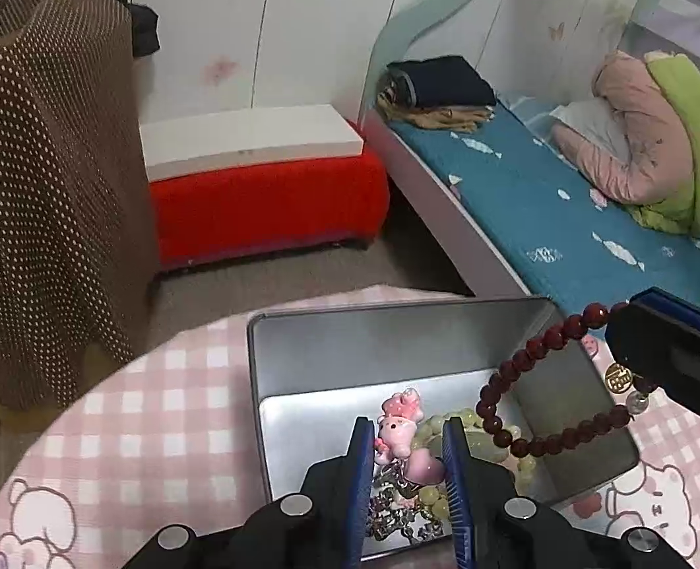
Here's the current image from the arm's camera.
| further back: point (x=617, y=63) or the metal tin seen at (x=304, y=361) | Point (x=617, y=63). |
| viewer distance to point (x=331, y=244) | 139.8 cm. |
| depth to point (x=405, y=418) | 12.2 cm. |
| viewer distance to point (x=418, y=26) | 118.4 cm. |
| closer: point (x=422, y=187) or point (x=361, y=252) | Point (x=422, y=187). |
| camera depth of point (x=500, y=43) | 132.1 cm. |
